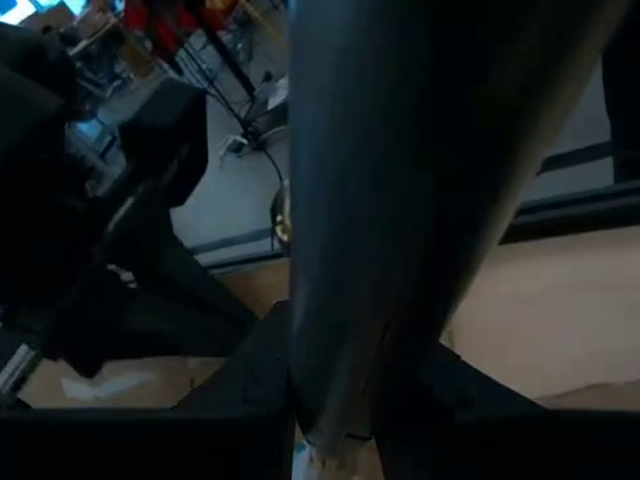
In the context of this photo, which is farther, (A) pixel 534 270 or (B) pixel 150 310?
(A) pixel 534 270

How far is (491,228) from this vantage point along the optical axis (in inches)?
1.88

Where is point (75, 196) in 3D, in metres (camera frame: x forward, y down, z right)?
(0.179, -0.019, -0.106)

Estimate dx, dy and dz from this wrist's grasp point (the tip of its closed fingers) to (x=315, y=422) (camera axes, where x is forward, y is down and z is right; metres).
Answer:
(-0.032, 0.013, -0.004)

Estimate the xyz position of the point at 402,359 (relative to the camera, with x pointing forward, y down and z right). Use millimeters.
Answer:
(62, 17, 11)

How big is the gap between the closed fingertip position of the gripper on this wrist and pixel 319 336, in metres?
0.05

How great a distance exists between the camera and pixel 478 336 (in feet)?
0.96

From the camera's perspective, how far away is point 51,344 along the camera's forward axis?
164mm

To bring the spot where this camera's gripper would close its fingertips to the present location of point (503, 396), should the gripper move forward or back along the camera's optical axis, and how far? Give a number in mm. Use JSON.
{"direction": "back", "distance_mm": 47}

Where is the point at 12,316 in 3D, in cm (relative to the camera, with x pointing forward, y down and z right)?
(16.1, 3.0, -12.1)

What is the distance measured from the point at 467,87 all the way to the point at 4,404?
0.19 metres

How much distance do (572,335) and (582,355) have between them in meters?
0.01

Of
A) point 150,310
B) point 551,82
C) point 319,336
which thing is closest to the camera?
point 551,82

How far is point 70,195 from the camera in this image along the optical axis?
0.581ft

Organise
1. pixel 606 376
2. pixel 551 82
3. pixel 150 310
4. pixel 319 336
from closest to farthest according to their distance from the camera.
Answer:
pixel 551 82 < pixel 319 336 < pixel 150 310 < pixel 606 376

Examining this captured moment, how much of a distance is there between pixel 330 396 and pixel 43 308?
14.3cm

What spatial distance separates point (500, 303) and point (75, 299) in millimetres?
262

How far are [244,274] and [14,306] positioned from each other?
26.6cm

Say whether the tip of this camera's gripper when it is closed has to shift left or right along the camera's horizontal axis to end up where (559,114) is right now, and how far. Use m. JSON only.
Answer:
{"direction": "right", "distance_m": 0.019}

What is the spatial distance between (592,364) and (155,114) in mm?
271

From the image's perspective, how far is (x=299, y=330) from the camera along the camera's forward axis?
0.06m

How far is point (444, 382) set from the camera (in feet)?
0.22

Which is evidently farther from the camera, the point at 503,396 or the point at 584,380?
the point at 584,380

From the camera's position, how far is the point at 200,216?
7.790 feet

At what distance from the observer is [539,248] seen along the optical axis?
1.049 ft

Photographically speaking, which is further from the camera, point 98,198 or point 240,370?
point 98,198

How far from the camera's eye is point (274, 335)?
0.08 metres
